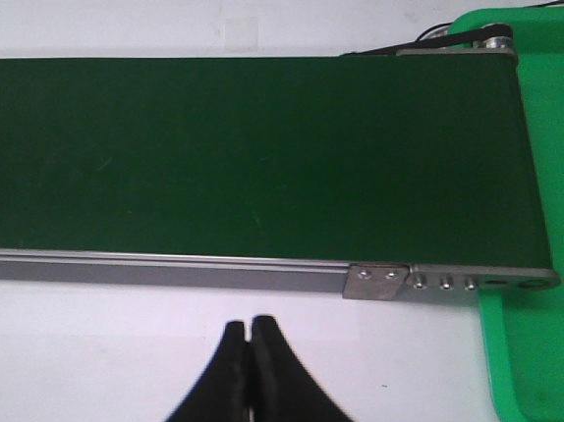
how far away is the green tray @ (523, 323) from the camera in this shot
12.7 inches
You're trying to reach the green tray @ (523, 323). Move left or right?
right
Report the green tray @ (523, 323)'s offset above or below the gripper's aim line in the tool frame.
4.1 inches down
